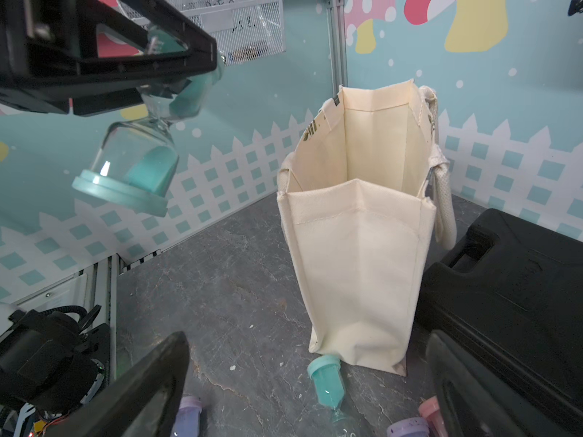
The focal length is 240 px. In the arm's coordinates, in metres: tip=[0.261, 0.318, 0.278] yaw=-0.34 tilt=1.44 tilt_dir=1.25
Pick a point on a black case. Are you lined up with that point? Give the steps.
Black case: pixel (534, 298)
Where the gripper would land if lowered vertically: below the picture
Error right in the picture ≈ 0.248 m
Error up in the picture ≈ 0.143 m
Picture right, in the arm's axes = (cos(yaw), sin(yaw)) = (cos(-0.34), sin(-0.34)) = (0.943, -0.333)
Picture up, in the arm's axes = (-sin(yaw), cos(yaw)) = (0.333, 0.943)
Move = error right · picture right + error up · picture up = 0.248 · (0.943, -0.333) + 0.143 · (0.333, 0.943) = (0.281, 0.052) m
New position = tip + move = (0.261, 0.318) + (0.281, 0.052) = (0.542, 0.370) m
Length of the move = √(0.281² + 0.052²) = 0.286 m
Lined up (within 0.02 m)? 0.286 ≥ 0.02, so no
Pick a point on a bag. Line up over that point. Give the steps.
Bag: pixel (359, 214)
Where the gripper would land if lowered vertically: below the picture
Error right in the picture ≈ 0.038 m
Error up in the picture ≈ 0.126 m
Picture right, in the arm's axes = (cos(yaw), sin(yaw)) = (cos(-0.34), sin(-0.34)) = (0.943, -0.333)
Picture up, in the arm's axes = (-sin(yaw), cos(yaw)) = (0.333, 0.943)
Move = error right · picture right + error up · picture up = 0.038 · (0.943, -0.333) + 0.126 · (0.333, 0.943) = (0.078, 0.106) m
New position = tip + move = (0.261, 0.318) + (0.078, 0.106) = (0.339, 0.424) m
Length of the move = √(0.078² + 0.106²) = 0.132 m
Lined up before moving (within 0.02 m)? 0.132 ≥ 0.02, so no
